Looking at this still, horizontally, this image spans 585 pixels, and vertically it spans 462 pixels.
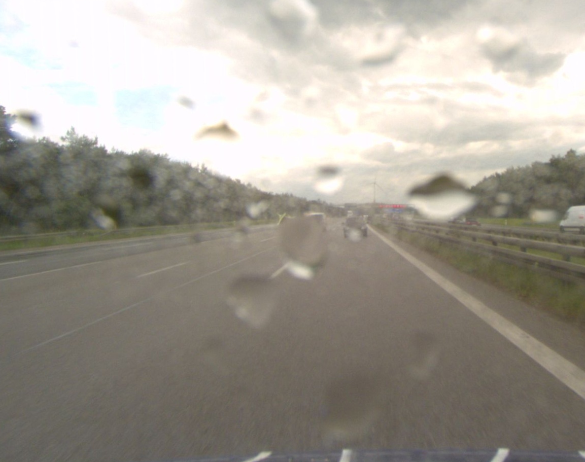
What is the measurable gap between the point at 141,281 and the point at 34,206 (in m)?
45.6

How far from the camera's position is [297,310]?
828 cm

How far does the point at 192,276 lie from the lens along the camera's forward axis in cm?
1350

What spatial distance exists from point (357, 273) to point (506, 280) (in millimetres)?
4477

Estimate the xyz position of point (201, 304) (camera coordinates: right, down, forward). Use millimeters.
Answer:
(-1675, 1401, 9216)

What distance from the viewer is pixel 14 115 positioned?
5145 cm

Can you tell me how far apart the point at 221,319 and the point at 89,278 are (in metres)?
7.80

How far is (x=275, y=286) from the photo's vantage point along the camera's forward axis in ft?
36.7

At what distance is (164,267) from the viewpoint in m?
16.1

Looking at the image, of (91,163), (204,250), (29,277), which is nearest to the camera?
(29,277)

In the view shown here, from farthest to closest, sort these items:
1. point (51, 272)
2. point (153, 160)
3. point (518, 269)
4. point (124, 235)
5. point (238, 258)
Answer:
point (153, 160)
point (124, 235)
point (238, 258)
point (51, 272)
point (518, 269)

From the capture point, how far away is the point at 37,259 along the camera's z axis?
21.7m

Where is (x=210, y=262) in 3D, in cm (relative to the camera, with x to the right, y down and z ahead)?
(-290, 114, 1763)

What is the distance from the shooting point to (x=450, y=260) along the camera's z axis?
44.8ft

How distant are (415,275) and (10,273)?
13185mm

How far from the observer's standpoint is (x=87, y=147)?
6703 cm

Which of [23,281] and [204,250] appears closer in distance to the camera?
[23,281]

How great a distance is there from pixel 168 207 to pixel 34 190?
92.5 feet

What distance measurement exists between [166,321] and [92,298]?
3562 millimetres

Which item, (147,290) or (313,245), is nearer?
(147,290)

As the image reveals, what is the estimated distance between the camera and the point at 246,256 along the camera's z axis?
19.0m

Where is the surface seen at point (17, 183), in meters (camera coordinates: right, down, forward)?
(-28.43, -5.01, 52.56)

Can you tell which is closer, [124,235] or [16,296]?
[16,296]
